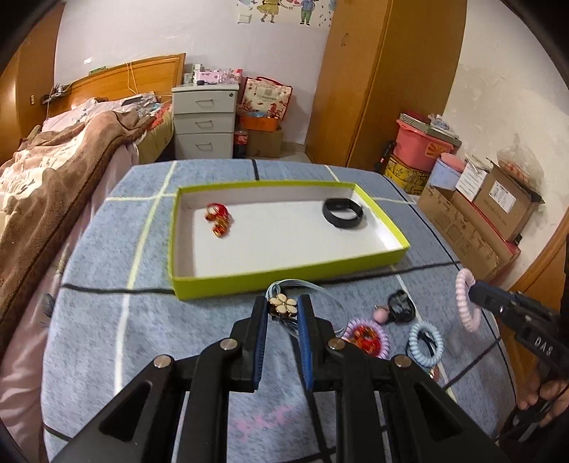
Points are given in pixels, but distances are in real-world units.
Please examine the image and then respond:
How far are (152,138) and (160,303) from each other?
104.8 centimetres

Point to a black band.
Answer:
(342,213)

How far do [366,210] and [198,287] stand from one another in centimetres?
27.2

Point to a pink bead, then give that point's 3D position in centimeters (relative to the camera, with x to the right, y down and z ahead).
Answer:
(381,315), at (10.2, 7.1, 19.8)

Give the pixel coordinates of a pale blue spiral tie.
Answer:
(425, 344)

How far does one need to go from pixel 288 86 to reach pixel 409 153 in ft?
3.328

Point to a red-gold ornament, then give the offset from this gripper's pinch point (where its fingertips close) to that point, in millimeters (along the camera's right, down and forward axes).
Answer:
[219, 219], offset (-74, -66, 124)

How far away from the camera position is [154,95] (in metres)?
1.068

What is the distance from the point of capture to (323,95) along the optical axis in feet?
4.260

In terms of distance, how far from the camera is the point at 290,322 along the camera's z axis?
0.120 meters

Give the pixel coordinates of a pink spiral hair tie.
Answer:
(466, 303)

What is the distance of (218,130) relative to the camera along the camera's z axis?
3.857 feet

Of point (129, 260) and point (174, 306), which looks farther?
point (129, 260)

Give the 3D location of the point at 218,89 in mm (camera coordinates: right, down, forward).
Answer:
(-355, -881, 973)

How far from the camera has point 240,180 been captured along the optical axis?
1.141 feet

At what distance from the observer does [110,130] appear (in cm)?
52.2

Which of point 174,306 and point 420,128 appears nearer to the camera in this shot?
point 174,306

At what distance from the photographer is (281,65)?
1.264 metres

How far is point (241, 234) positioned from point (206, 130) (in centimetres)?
119.8

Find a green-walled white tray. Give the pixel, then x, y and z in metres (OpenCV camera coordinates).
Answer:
[249, 280], at (-0.028, 0.030, 0.188)

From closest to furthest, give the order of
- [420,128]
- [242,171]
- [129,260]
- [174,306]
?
[174,306]
[129,260]
[242,171]
[420,128]

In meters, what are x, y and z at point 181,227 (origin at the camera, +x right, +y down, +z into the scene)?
(-0.121, -0.022, 0.247)

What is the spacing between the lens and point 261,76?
1.306m
